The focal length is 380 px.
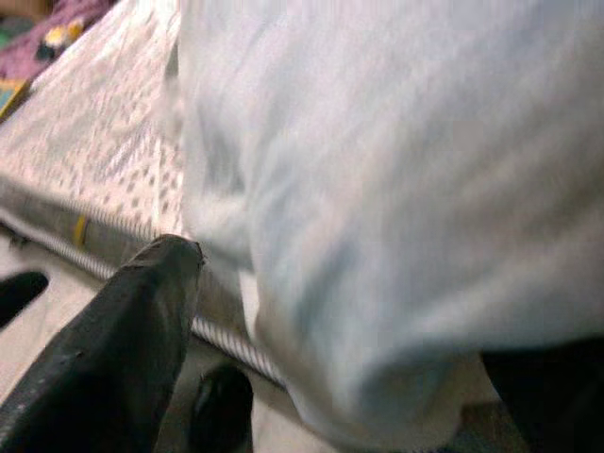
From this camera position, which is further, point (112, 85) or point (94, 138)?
point (112, 85)

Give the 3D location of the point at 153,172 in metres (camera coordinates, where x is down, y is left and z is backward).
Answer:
(-0.040, 0.118, -0.302)

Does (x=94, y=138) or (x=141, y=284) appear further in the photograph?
(x=94, y=138)

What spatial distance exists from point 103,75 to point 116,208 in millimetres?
353

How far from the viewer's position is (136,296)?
6.8 centimetres

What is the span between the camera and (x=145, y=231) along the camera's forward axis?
255 mm

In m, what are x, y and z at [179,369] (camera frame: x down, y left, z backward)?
(0.032, 0.027, -0.083)

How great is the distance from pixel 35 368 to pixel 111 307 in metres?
0.013

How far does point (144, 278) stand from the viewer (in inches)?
2.84

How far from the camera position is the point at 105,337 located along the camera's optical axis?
61 mm

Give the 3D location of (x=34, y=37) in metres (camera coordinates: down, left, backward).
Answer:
(-0.427, 0.620, -0.884)

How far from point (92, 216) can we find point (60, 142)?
21.3cm

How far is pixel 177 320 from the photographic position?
0.081m

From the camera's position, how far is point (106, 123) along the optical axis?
1.374ft

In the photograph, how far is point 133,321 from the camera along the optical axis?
0.213 feet

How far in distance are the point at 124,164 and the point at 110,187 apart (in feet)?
0.086

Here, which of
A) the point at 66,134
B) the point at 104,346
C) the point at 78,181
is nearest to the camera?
the point at 104,346

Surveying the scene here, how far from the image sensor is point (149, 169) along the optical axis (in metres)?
0.307

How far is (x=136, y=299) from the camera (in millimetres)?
68

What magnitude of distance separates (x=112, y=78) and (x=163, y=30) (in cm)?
10.7

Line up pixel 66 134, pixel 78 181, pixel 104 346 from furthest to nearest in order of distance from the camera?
1. pixel 66 134
2. pixel 78 181
3. pixel 104 346
